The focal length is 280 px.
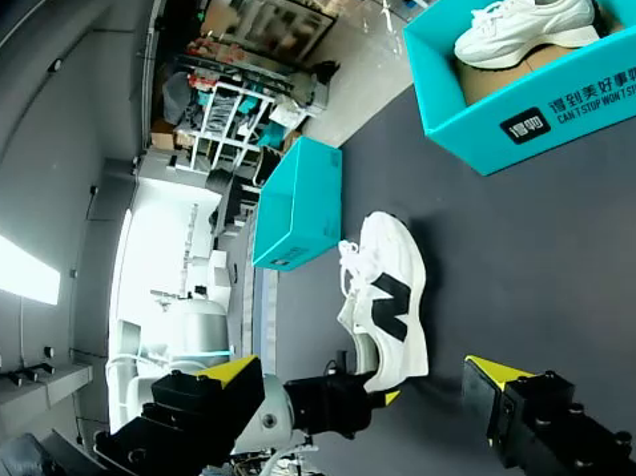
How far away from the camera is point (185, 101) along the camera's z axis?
9.844 feet

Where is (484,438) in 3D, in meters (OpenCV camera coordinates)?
(0.222, 0.281, 0.263)

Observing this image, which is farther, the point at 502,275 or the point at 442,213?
the point at 442,213

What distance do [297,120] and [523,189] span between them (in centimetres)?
357.6

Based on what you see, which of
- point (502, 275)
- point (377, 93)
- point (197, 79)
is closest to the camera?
point (502, 275)

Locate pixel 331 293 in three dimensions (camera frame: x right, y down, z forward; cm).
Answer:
(3.5, 14.2, 71.0)

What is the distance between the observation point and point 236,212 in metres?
3.72

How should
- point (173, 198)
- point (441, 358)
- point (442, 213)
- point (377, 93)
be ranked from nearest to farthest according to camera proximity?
1. point (441, 358)
2. point (442, 213)
3. point (377, 93)
4. point (173, 198)

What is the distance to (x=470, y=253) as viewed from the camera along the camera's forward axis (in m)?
0.37

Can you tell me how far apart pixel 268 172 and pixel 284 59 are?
96.09 inches

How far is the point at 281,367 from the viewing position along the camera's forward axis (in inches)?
37.64

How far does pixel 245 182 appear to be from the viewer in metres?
4.05

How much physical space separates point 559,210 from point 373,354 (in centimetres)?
34.6

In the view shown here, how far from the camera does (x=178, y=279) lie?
13.740 feet

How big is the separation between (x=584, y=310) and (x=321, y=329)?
62.9cm

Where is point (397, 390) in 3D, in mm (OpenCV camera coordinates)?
(121, 246, 390)

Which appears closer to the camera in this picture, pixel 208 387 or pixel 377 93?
pixel 208 387

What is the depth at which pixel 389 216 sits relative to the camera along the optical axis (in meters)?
0.43

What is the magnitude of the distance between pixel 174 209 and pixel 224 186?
40.33 inches

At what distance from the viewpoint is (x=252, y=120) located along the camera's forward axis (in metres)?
3.64

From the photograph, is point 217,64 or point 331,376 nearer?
point 331,376

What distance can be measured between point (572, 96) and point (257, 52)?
3867 mm

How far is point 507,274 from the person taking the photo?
307 millimetres
